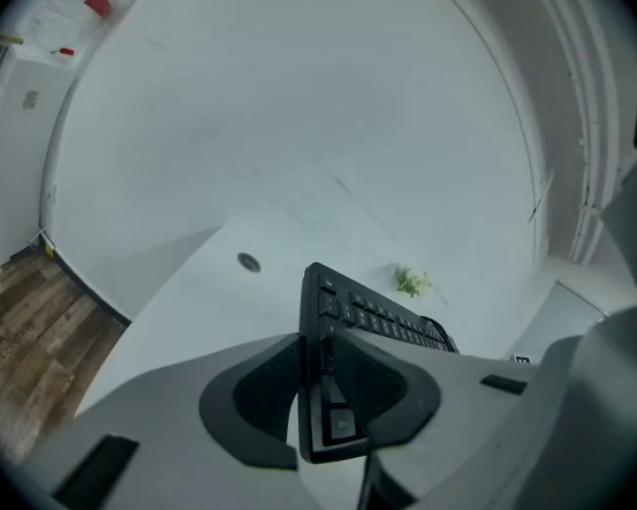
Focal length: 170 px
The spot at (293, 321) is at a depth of 38.3 cm.
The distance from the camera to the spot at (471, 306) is 102.1 cm.
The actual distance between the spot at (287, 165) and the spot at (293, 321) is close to 40.5 cm.
